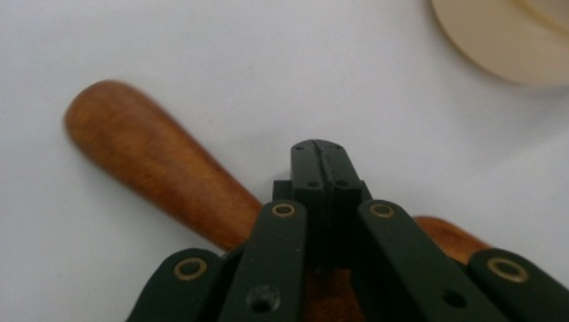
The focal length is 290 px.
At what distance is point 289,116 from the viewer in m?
0.127

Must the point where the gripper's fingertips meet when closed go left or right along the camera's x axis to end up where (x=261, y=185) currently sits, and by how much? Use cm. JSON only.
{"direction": "left", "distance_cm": 2.0}

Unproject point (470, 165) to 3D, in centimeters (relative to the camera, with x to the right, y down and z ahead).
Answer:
(8.5, 0.2, 13.2)

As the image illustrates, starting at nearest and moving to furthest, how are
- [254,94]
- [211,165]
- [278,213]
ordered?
[278,213], [211,165], [254,94]

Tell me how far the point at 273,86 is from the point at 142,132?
0.057 m

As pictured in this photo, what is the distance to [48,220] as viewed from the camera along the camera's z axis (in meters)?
0.107

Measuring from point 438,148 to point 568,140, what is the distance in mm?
70

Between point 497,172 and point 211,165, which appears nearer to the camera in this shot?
point 211,165

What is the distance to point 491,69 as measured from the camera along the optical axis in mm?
137

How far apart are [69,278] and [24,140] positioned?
0.056 m

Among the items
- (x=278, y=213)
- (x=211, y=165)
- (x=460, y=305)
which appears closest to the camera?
(x=460, y=305)

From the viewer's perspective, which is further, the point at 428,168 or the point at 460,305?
the point at 428,168

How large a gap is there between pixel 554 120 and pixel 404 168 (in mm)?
86

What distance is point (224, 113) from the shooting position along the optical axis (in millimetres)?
124

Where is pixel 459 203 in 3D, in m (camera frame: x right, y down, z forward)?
(0.077, 0.019, 0.128)

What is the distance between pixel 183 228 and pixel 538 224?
15.4 centimetres

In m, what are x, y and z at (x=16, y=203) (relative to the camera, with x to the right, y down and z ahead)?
(-0.099, 0.016, 0.107)

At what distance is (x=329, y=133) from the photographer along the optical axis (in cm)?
12.8

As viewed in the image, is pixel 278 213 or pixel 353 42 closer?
pixel 278 213

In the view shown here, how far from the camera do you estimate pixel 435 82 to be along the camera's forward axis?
139 millimetres

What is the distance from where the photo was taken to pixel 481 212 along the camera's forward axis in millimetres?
128

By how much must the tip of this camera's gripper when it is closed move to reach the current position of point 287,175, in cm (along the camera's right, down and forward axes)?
(-0.9, 0.4, 1.0)

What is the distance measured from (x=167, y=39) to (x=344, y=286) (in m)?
0.122

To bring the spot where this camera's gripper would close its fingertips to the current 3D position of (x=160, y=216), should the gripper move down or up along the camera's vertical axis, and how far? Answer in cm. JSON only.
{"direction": "down", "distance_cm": 1.9}

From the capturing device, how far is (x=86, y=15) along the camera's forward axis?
126 mm

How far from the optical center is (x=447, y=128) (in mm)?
135

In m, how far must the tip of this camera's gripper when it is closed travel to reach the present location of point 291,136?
0.020
